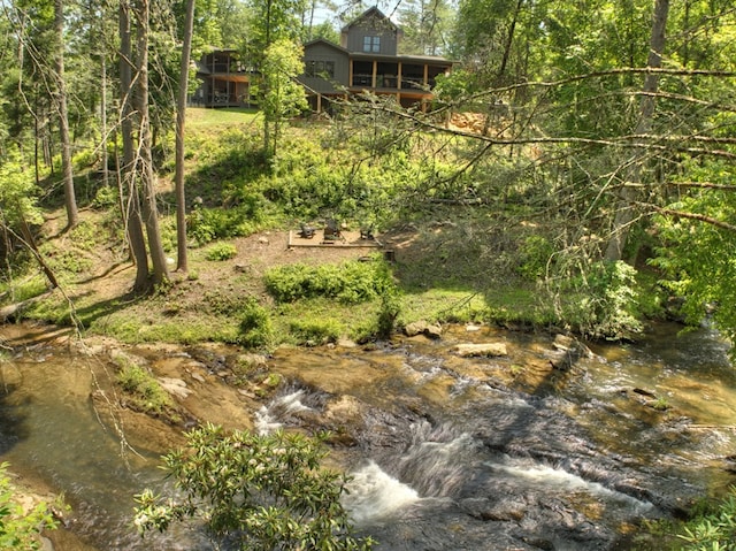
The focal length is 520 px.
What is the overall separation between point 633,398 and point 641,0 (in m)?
12.7

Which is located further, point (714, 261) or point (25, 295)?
point (25, 295)

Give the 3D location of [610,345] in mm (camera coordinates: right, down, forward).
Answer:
(6623, 1919, 14094)

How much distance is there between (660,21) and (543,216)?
10389 millimetres

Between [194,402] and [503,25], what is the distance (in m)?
20.2

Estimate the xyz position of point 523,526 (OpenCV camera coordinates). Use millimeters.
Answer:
(2223, 3576, 7348)

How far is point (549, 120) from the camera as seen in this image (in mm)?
6039

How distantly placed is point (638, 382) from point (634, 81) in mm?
7591

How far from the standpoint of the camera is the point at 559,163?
17.3 ft

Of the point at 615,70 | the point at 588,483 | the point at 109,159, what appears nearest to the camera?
the point at 615,70

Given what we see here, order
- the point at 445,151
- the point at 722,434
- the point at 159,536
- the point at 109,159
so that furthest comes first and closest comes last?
the point at 109,159 > the point at 722,434 > the point at 159,536 > the point at 445,151

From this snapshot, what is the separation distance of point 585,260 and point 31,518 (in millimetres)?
5597

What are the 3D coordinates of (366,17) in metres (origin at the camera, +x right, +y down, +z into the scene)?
(-0.02, -2.88, 5.75)

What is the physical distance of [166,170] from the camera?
22.1 m

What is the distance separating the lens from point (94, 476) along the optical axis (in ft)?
26.6

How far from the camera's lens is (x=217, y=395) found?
10.8 m

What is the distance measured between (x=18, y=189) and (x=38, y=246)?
8.84ft

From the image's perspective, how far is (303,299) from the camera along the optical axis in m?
15.5

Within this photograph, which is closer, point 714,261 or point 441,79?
point 714,261

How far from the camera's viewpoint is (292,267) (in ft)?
54.3

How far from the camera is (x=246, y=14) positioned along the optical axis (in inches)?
1720

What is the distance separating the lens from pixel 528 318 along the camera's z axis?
15039 millimetres

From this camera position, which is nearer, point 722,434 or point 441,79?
point 722,434
